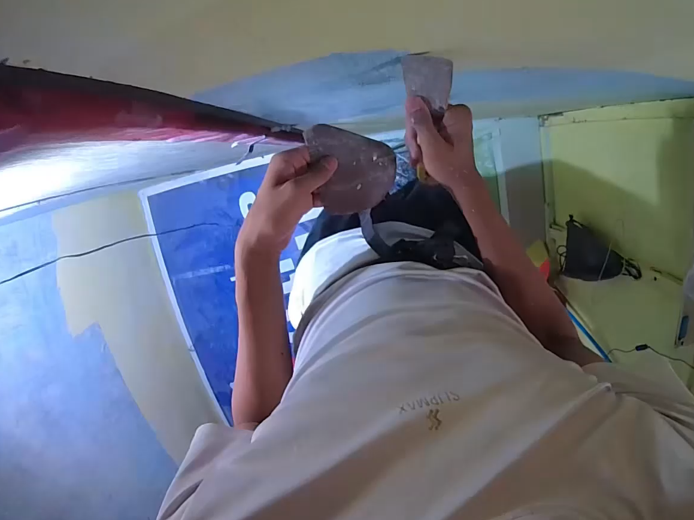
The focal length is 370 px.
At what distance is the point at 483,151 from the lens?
1.803 meters

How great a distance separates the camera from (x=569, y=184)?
1.597 m

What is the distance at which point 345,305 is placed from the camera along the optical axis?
1.230ft

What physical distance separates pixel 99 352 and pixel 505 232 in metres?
1.897

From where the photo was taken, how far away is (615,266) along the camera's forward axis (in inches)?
47.57

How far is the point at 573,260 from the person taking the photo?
5.029ft

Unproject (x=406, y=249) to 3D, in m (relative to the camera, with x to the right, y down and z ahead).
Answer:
(0.069, -0.012, 0.421)

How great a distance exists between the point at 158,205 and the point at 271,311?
6.844ft

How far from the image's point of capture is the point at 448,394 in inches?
8.47

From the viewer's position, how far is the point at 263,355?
0.395m

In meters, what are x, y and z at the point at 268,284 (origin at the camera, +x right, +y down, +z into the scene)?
(-0.083, 0.026, 0.382)

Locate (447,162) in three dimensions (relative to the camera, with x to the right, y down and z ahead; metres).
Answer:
(0.104, -0.103, 0.367)

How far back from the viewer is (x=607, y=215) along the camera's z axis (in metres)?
1.263

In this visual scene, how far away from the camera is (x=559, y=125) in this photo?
1.575 m
